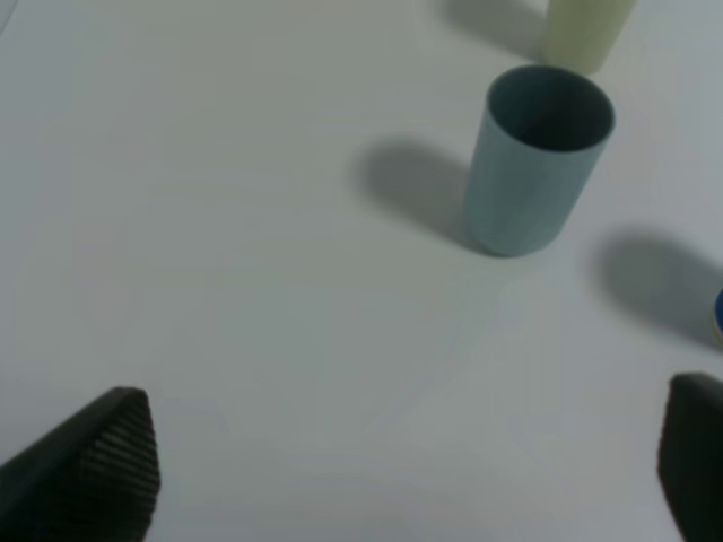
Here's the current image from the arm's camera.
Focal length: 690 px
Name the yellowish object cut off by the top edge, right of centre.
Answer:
a pale yellow cup
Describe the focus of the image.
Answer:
slightly soft and blurry
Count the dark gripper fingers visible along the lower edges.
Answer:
two
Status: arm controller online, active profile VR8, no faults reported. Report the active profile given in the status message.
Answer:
VR8
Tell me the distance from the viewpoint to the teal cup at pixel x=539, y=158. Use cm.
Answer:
about 35 centimeters
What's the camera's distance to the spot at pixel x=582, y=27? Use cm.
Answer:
about 50 centimeters
